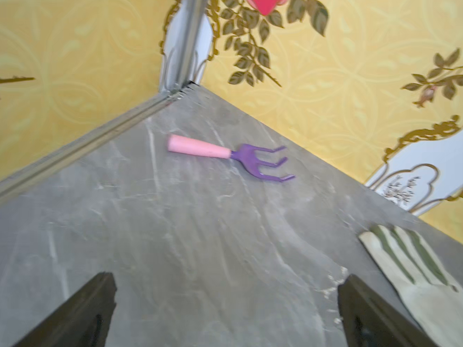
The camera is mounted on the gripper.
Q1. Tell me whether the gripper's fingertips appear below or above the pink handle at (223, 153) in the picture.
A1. Below.

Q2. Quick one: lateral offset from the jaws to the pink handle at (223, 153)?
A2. 0.4 cm right.

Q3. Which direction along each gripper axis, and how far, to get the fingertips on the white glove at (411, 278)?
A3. 27.2 cm right, then 21.1 cm down, then 16.1 cm forward.

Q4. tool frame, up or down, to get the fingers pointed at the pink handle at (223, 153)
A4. Down.

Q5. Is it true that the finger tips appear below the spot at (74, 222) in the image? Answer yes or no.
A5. Yes.

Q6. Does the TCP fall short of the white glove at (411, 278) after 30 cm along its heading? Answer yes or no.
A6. No.

